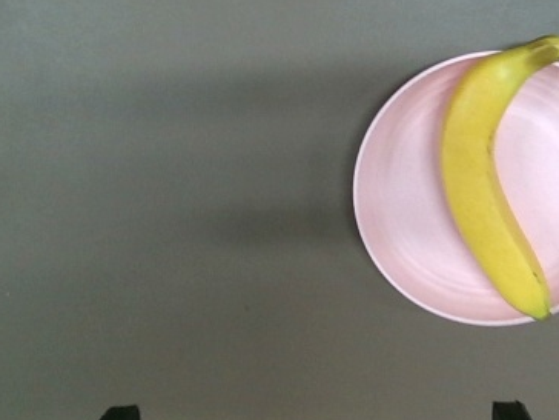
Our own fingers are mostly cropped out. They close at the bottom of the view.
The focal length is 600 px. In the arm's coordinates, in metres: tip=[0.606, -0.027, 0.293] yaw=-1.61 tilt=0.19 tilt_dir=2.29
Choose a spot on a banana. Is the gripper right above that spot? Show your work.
Banana: pixel (487, 225)
Where the gripper would land: (391, 185)
Error right in the picture: about 0.068 m
Error up in the picture: about -0.023 m
Picture right, in the arm's axes = (cos(yaw), sin(yaw)) = (cos(-1.61), sin(-1.61)) = (-0.039, -0.999)
Picture up, in the arm's axes = (-sin(yaw), cos(yaw)) = (0.999, -0.039)
Move = error right * picture right + error up * picture up = 0.068 * (-0.039, -0.999) + (-0.023) * (0.999, -0.039) = (-0.026, -0.067) m
Target = tip + move = (0.606, -0.027) + (-0.026, -0.067) = (0.580, -0.094) m
Distance to move = sqrt((-0.026)^2 + (-0.067)^2) = 0.072 m
Lined up (within 0.02 m)? 0.072 >= 0.02, so no
